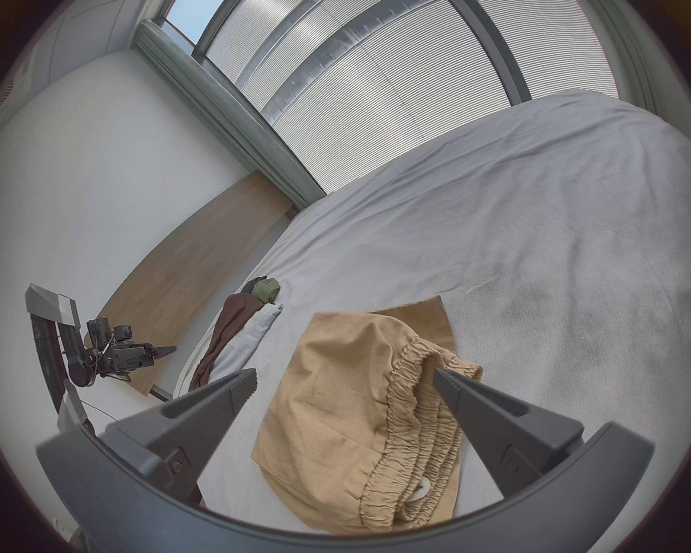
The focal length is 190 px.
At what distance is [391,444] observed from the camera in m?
0.123

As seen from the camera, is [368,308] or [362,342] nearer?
[362,342]

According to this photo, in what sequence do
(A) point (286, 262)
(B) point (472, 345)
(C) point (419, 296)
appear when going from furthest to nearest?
(A) point (286, 262) → (C) point (419, 296) → (B) point (472, 345)

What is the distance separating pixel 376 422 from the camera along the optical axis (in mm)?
142

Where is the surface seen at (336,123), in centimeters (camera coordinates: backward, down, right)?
(-99.7, -93.8, -5.7)

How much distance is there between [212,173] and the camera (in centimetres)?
105.1

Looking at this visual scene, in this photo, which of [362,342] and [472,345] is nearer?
[472,345]

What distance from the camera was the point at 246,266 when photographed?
107.5cm

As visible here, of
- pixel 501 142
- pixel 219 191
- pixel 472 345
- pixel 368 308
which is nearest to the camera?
pixel 472 345

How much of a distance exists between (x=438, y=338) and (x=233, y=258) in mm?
1129

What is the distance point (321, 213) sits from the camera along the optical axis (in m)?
0.948

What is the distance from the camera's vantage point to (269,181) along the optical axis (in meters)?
1.305

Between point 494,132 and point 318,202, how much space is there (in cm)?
105.0

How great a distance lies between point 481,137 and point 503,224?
50.9cm

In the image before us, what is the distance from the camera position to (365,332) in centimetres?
20.5

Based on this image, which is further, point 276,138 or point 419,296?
point 276,138

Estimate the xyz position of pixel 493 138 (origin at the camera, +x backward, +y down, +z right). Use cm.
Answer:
(-41.1, -41.0, 44.5)

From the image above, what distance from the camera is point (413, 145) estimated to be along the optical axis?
968 millimetres

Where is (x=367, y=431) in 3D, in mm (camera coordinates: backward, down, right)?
(-147, 141, 20)

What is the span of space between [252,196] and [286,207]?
0.271m

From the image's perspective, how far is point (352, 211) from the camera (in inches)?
25.22

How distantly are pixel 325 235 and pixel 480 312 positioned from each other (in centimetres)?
55.1

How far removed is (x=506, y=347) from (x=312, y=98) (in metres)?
1.423
